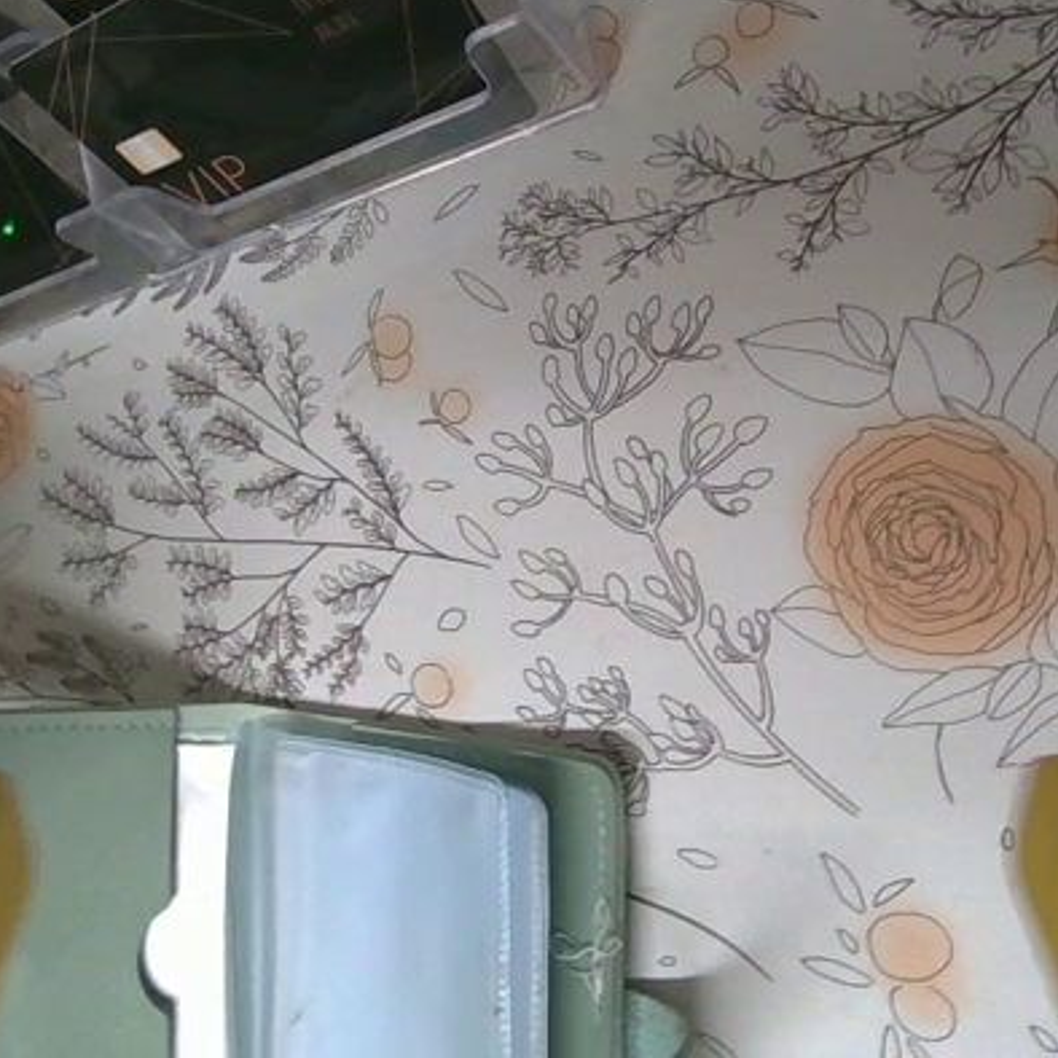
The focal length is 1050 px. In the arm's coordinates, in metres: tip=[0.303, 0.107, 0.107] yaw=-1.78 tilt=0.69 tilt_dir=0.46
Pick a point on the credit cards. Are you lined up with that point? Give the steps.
Credit cards: pixel (181, 12)
Where the gripper would land if it went straight down: (771, 661)
Error right in the picture ≈ -0.083 m
Error up in the picture ≈ 0.111 m
Picture right, in the arm's axes = (cos(yaw), sin(yaw)) = (cos(-1.78), sin(-1.78)) = (-0.208, -0.978)
Picture up, in the arm's axes = (-sin(yaw), cos(yaw)) = (0.978, -0.208)
Move = error right × picture right + error up × picture up = -0.083 × (-0.208, -0.978) + 0.111 × (0.978, -0.208) = (0.126, 0.058) m
New position = tip + move = (0.303, 0.107) + (0.126, 0.058) = (0.429, 0.165) m
Length of the move = √(0.126² + 0.058²) = 0.139 m
Lined up (within 0.02 m)? 0.139 ≥ 0.02, so no
